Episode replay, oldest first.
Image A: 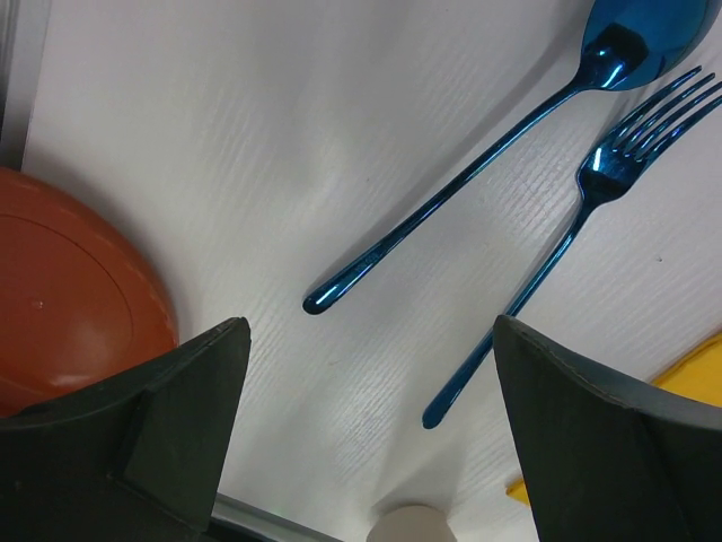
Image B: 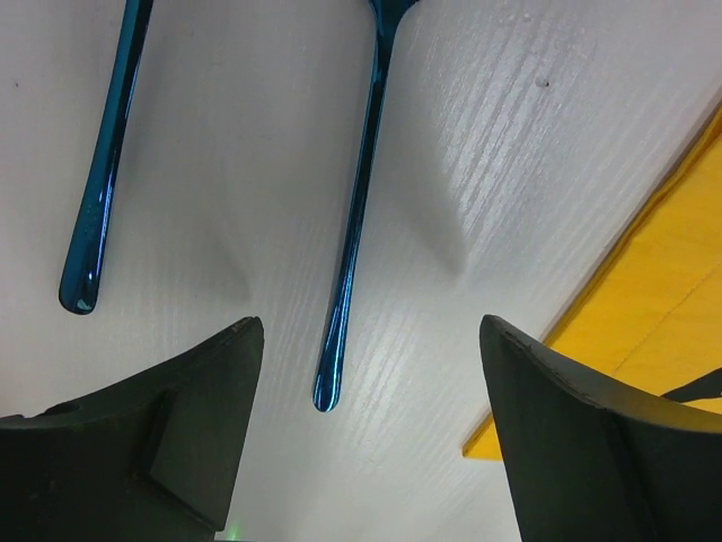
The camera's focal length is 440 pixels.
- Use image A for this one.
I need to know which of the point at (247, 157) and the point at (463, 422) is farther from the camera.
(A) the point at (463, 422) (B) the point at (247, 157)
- A
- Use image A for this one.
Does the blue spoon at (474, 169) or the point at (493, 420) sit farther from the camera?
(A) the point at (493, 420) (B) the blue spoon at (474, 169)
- A
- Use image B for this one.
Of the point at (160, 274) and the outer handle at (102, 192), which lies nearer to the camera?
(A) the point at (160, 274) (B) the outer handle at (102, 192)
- B
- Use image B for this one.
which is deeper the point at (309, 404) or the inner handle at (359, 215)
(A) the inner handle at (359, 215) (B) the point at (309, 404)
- B
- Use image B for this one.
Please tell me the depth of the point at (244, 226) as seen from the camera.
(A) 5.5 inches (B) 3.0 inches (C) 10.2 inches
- A
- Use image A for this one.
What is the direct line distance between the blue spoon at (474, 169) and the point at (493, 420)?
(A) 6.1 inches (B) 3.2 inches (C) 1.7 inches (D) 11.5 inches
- A
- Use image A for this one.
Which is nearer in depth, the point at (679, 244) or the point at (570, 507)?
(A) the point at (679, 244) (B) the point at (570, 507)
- B
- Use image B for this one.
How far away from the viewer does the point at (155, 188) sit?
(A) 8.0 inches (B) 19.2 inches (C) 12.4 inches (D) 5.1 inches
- D
